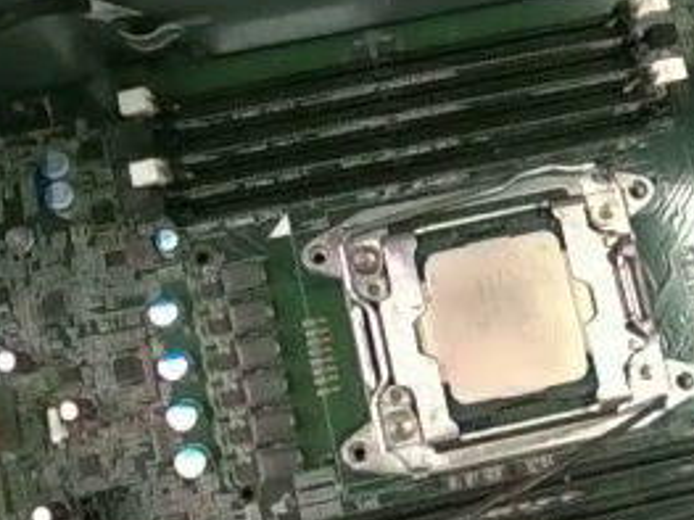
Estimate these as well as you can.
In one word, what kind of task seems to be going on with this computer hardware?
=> assembly
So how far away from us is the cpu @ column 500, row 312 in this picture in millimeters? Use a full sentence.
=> Along the camera's viewing axis, the cpu @ column 500, row 312 is 289 millimeters out.
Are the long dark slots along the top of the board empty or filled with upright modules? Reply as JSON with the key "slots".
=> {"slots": "empty"}
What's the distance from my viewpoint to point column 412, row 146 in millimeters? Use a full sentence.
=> The z-distance from the camera to point column 412, row 146 is 302 millimeters.
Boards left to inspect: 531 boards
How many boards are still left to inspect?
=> 531 boards
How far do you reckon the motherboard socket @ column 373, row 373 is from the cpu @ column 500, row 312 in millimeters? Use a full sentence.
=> The motherboard socket @ column 373, row 373 and the cpu @ column 500, row 312 sit about 39 millimeters from each other.
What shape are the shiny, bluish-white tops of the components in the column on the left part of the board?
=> round
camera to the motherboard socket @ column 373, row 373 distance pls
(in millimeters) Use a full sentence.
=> The distance between the lens and the motherboard socket @ column 373, row 373 is 292 millimeters.
